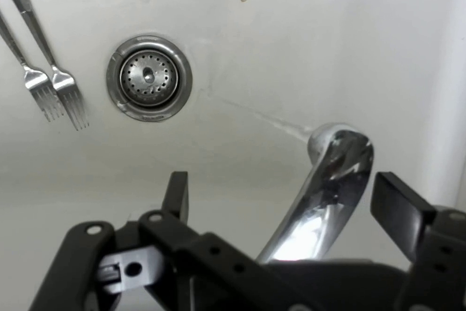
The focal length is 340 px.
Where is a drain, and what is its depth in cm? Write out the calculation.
Pixel: (148, 74)
Endpoints: (145, 121), (152, 36)
Apparent size = √((152 − 145)² + (121 − 36)²) = 85 px
Physical size ≈ 11.3 cm
Depth = focal length × physical size / apparent size = 340 × 11.3 / 85 = 45.2 cm
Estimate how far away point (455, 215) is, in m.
0.117
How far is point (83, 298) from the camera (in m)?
0.081
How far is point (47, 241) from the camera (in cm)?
46.5
